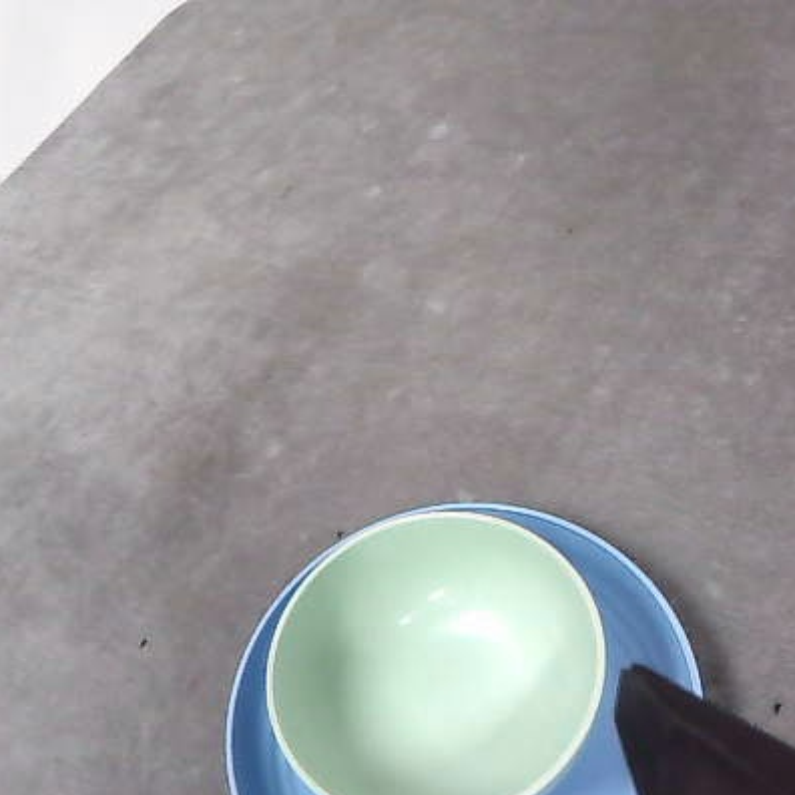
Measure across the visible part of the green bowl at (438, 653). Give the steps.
Actual span ≈ 13.4 cm
Edge pixels: (268, 671), (603, 671)
Apparent span = 603 - 268 = 335 px
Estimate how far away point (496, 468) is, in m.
0.470
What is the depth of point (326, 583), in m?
0.408
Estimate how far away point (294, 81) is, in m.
0.779
